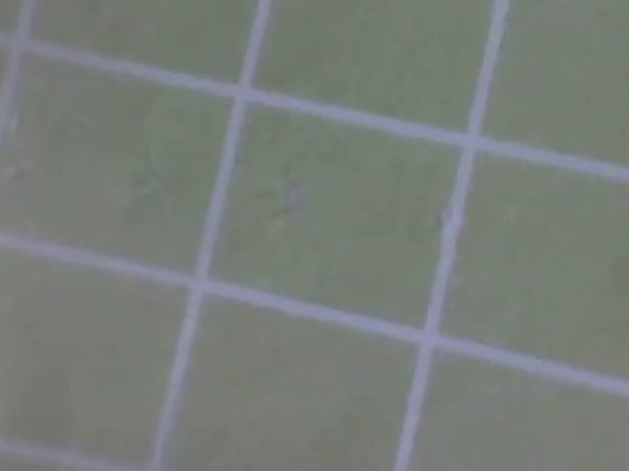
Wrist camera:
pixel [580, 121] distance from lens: 26 centimeters
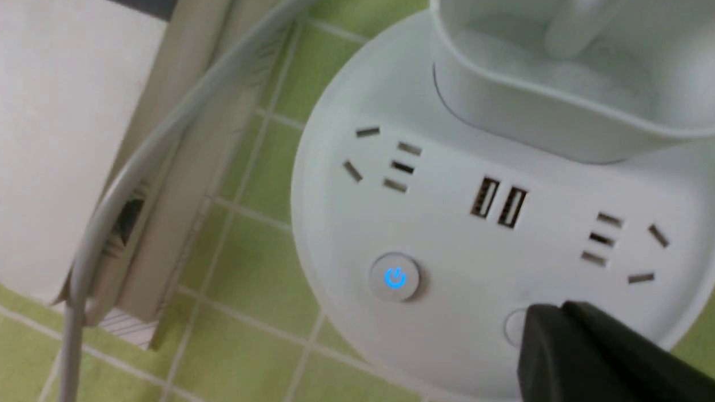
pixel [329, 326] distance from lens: 20 centimeters
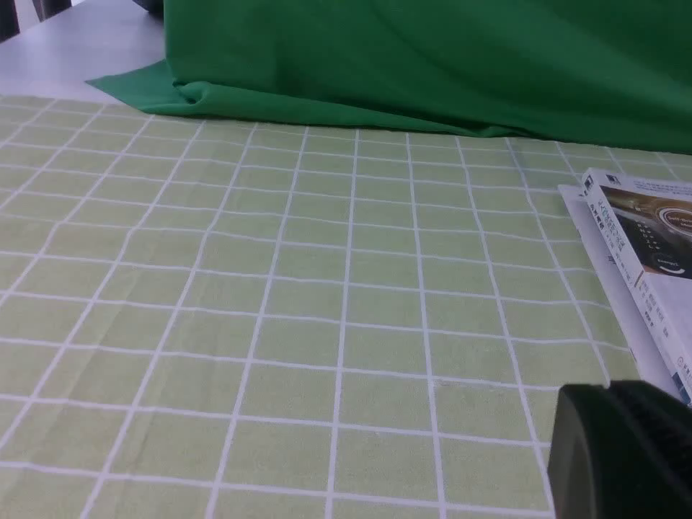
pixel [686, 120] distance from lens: 61 centimeters
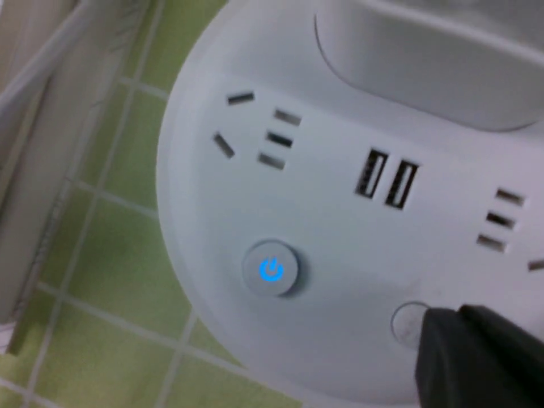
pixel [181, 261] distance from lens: 15 centimeters
